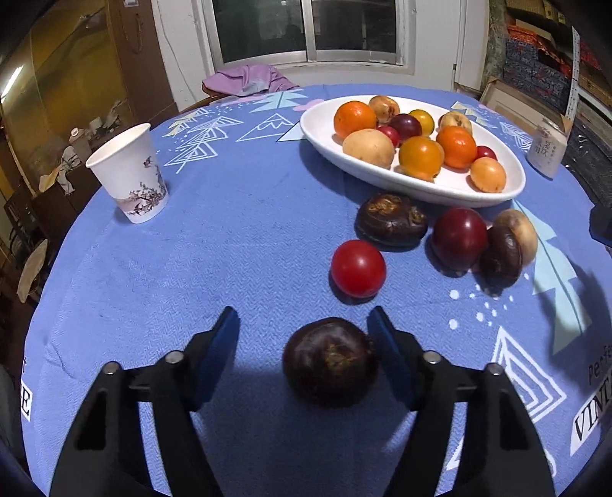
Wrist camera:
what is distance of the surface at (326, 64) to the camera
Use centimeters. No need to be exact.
97 cm
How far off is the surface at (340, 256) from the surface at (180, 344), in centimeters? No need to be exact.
11 cm
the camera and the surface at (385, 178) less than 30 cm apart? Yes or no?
yes
